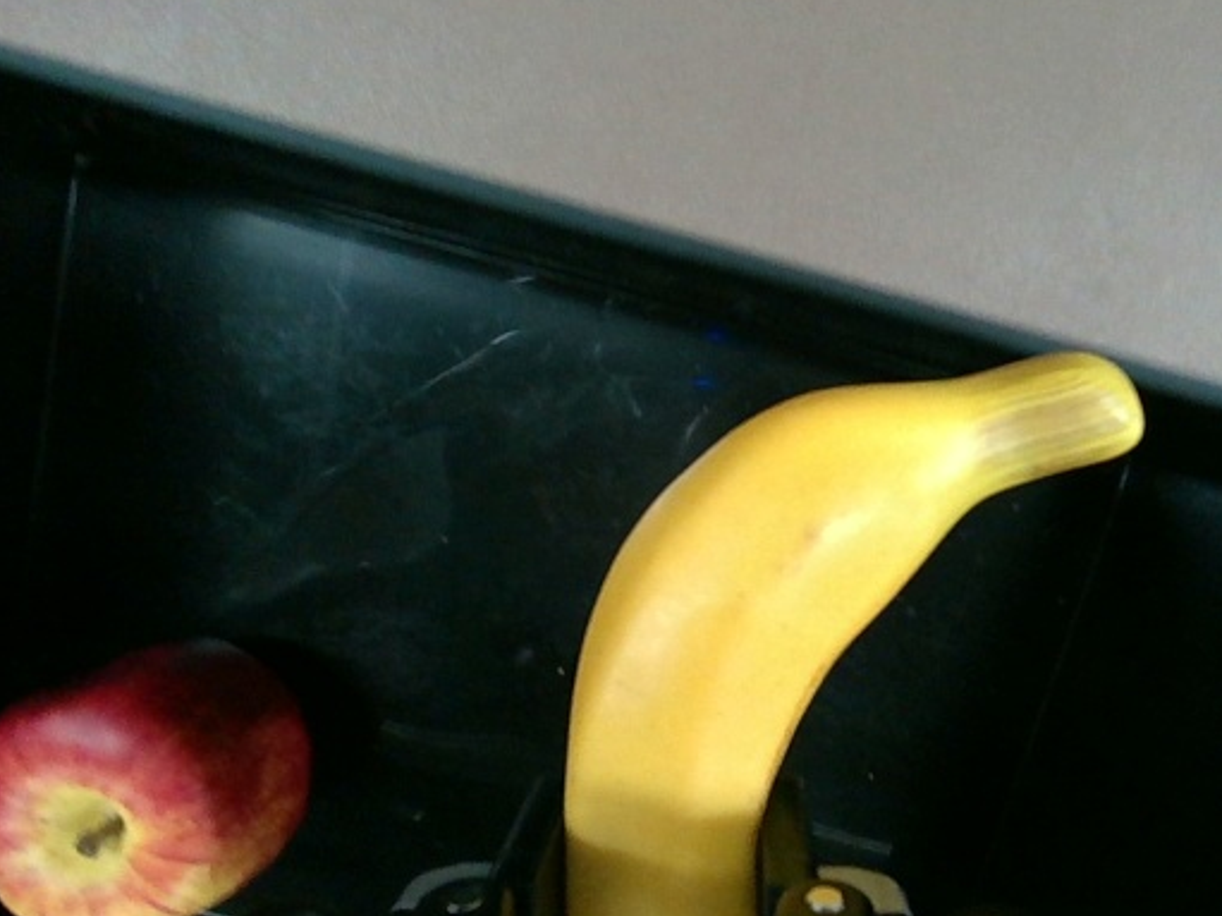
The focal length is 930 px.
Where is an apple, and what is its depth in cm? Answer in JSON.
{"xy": [139, 788], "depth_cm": 20.9}
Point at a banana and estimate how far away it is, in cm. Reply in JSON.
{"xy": [718, 673], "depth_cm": 12.8}
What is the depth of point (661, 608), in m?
0.129
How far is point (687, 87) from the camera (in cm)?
24.1
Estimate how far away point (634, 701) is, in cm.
13.0
